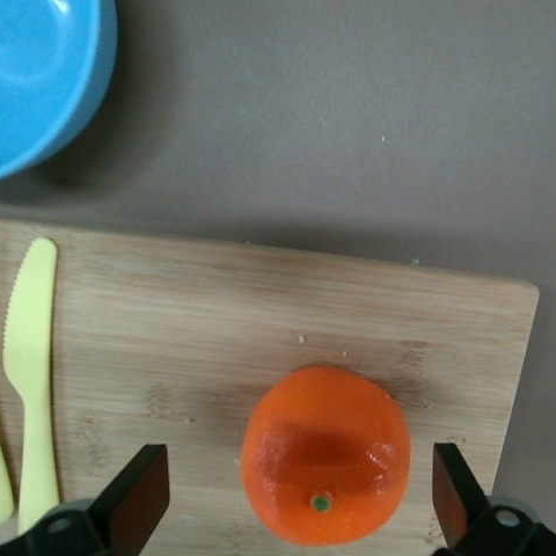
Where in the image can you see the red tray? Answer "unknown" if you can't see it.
unknown

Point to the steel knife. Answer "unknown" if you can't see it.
unknown

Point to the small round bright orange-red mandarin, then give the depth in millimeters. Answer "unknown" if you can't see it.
(327, 454), 173 millimetres

